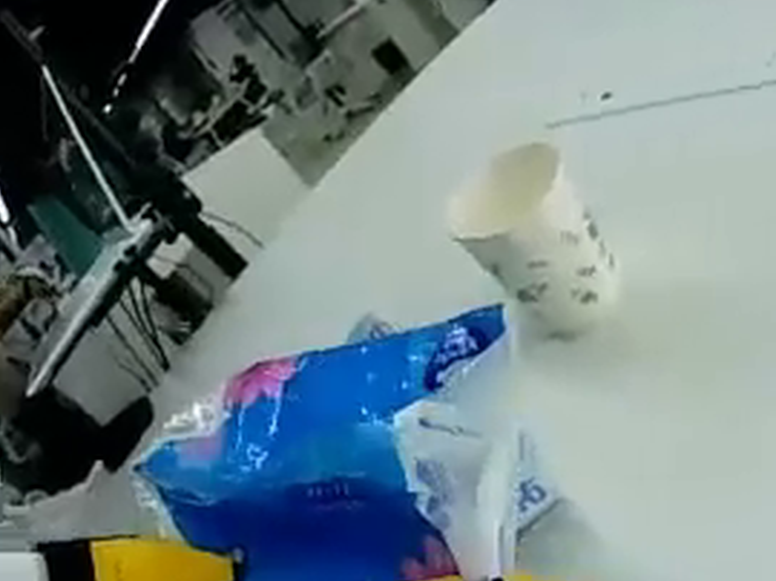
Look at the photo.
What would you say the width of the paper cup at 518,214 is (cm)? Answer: About 5.4 cm.
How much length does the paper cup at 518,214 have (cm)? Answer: 9.8 cm, roughly.
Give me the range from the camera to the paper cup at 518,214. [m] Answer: About 0.281 m from the camera.
